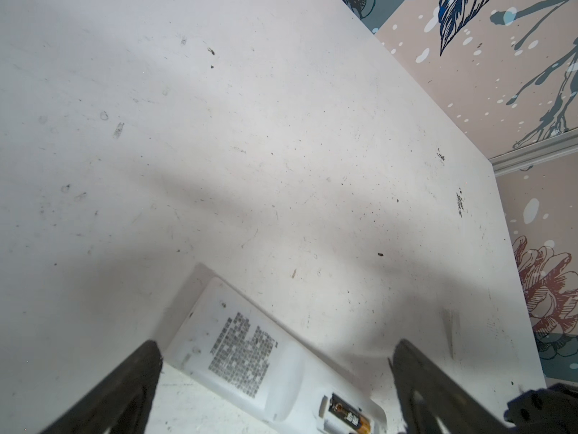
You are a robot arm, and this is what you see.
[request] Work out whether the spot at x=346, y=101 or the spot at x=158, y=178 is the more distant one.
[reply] The spot at x=346, y=101.
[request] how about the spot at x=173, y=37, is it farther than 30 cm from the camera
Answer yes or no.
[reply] No.
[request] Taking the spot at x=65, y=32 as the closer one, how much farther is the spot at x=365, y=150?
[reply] 18.4 cm.
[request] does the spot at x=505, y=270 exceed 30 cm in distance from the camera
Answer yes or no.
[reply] Yes.
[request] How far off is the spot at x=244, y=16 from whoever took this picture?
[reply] 24.1 cm.
